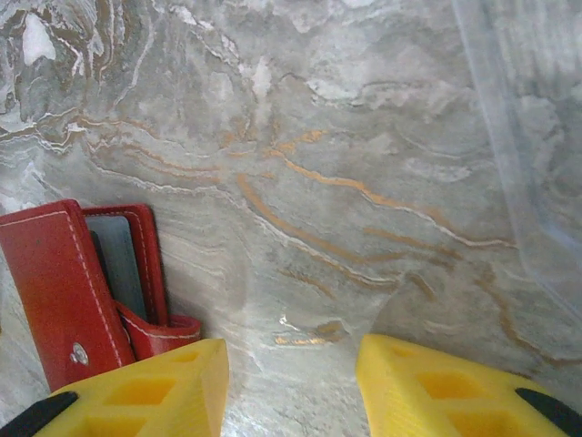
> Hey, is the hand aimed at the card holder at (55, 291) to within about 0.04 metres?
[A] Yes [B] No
[B]
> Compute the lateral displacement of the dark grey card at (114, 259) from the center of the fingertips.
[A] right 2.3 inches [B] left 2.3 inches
[B]
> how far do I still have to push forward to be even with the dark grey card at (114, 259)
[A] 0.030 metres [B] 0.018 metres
[A]
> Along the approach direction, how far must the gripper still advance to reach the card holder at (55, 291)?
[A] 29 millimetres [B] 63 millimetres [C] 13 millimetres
[A]
